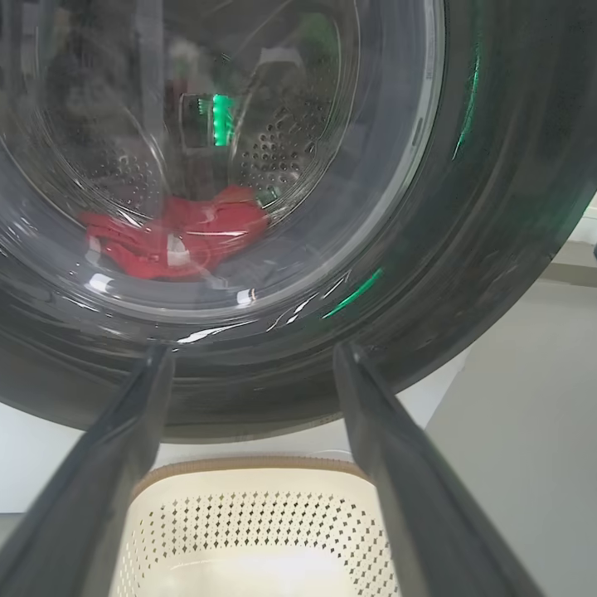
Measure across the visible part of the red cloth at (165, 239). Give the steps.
True size ≈ 14.6 cm
Endpoints: (102, 251), (267, 220)
Size in pixels = √((267 - 102)² + (251 - 220)²) = 168 px
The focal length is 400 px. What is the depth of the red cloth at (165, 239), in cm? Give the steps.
Depth = focal length × true size / size in pixels = 400 × 14.6 / 168 = 34.8 cm
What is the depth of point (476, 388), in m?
0.838
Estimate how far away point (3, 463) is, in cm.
40.4
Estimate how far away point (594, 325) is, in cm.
115.8
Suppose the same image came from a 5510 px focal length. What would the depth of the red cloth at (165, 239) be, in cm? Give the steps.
Depth = focal length × true size / size in pixels = 5510 × 14.6 / 168 = 478.8 cm
